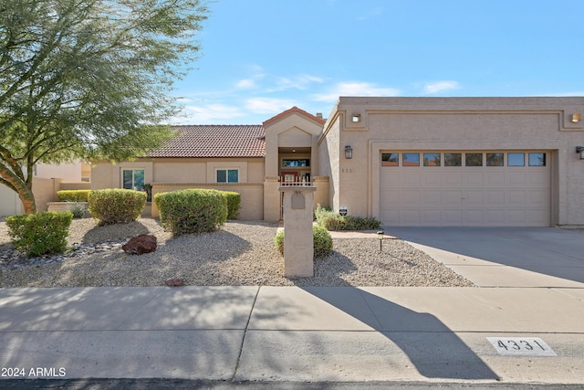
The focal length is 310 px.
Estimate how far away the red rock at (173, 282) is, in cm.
567.2
